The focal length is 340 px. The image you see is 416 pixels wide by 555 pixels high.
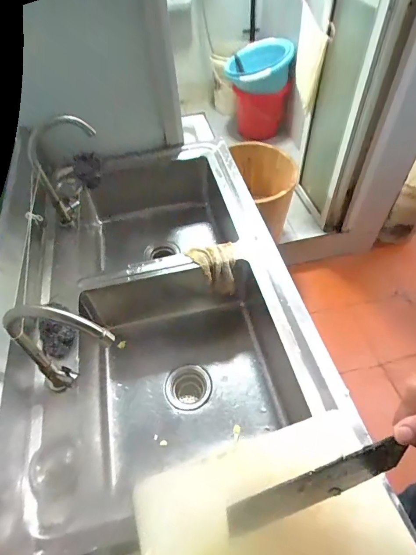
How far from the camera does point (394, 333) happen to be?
4.577 ft

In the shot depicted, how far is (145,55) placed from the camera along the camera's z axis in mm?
836

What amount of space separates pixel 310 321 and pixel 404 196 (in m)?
1.071

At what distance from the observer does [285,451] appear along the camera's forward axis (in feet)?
1.761

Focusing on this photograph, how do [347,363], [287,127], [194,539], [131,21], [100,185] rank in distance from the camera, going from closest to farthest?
[194,539], [131,21], [100,185], [347,363], [287,127]

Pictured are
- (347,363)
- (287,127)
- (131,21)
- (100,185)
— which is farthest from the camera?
(287,127)

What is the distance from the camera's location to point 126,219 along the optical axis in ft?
3.553

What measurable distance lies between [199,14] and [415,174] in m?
1.265

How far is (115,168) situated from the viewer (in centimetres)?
101.2

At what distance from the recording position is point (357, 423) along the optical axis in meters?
0.548

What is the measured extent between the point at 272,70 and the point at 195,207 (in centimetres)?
94.6

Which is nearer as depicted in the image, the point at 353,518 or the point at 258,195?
the point at 353,518

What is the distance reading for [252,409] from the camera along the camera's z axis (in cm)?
76.8

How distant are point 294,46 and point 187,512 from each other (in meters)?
1.684

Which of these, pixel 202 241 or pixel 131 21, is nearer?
pixel 131 21

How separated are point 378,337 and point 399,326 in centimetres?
10.3

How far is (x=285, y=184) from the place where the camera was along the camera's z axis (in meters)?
1.414

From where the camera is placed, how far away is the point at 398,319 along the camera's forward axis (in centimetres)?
140.8

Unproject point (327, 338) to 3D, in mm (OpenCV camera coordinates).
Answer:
(499, 256, 1422)

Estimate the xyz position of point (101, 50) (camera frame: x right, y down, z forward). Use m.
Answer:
(-0.263, -0.557, 0.835)

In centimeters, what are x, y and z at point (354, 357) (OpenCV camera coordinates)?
(60.3, 33.0, 140.0)

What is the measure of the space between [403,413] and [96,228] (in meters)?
0.952

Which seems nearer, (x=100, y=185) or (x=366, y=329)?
(x=100, y=185)
